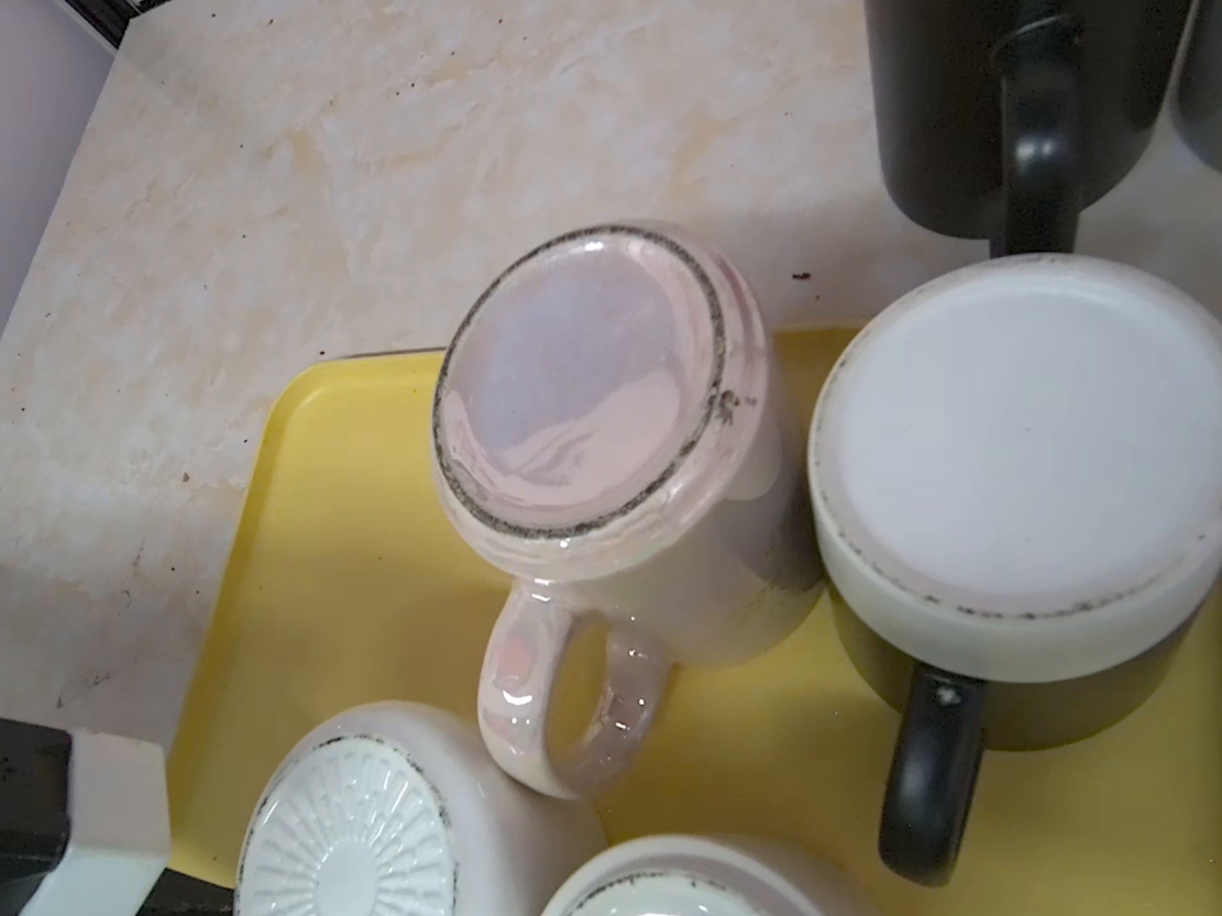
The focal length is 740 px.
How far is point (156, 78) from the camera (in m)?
0.612
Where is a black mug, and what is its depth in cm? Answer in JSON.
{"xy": [1023, 15], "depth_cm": 17.8}
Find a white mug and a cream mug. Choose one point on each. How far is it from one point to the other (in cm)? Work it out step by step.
White mug: at (399, 845), depth ≈ 18.7 cm
Cream mug: at (619, 483), depth ≈ 15.2 cm
Offset across the image ≈ 9.8 cm
Depth offset = 18.7 − 15.2 = 3.5 cm
Straight-line distance = √(offset across the image² + depth offset²) = √(9.8² + 3.5²) = 10.4 cm
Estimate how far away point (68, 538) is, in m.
0.473
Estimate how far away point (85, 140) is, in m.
0.650
